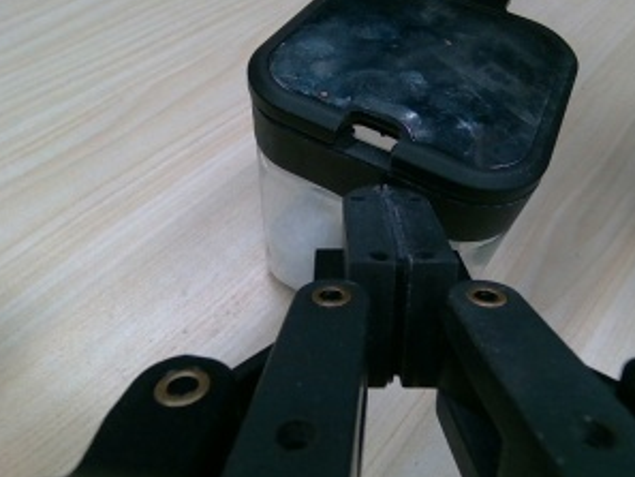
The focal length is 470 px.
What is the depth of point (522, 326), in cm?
6.7
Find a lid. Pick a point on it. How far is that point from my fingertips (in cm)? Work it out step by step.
Where the fingertips would meet: pixel (390, 257), depth ≈ 11.4 cm
Lid: pixel (403, 60), depth ≈ 11.7 cm
Forward = object depth − fingertip depth = 11.7 − 11.4 = 0.3 cm
Right of the fingertips ≈ 0.4 cm
Down from the fingertips ≈ -4.9 cm
Distance = √(forward² + right² + down²) = √(0.3² + 0.4² + (-4.9)²) = 4.9 cm
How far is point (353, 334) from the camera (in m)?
0.07
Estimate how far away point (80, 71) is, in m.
0.24
